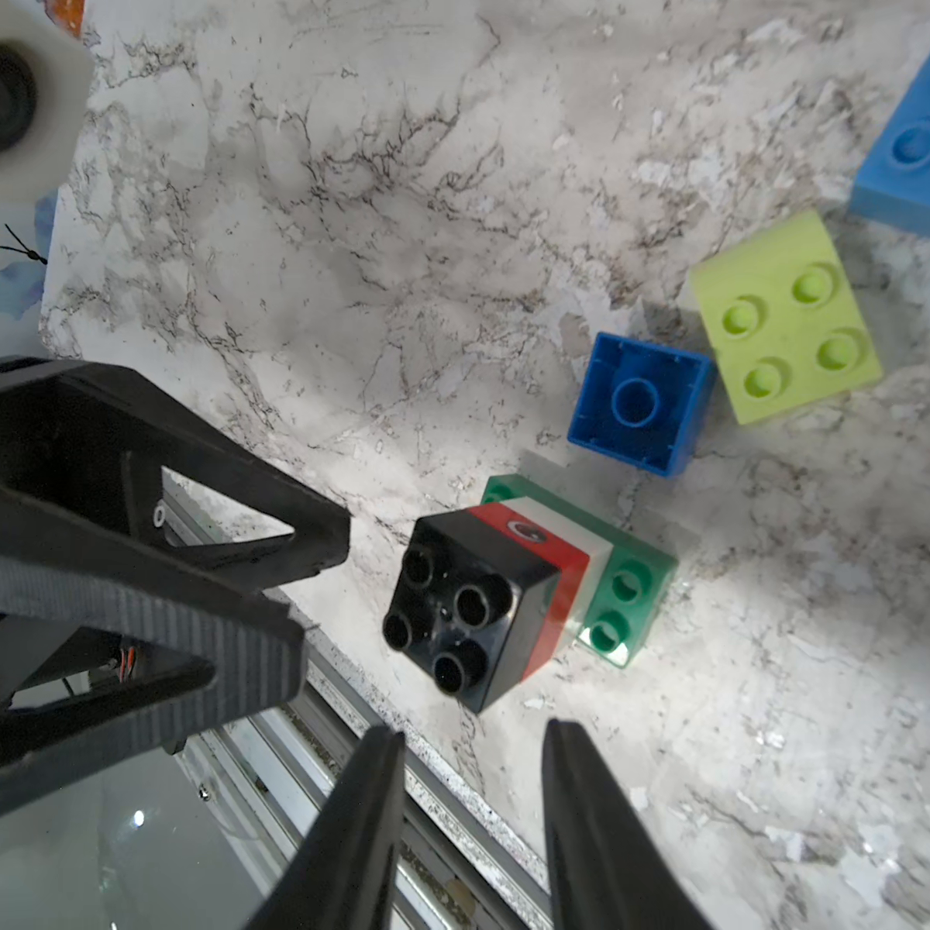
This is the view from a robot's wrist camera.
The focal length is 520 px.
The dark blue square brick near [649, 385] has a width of 3.4 cm.
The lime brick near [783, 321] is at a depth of 13.0 cm.
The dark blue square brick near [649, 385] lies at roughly 14.7 cm from the camera.
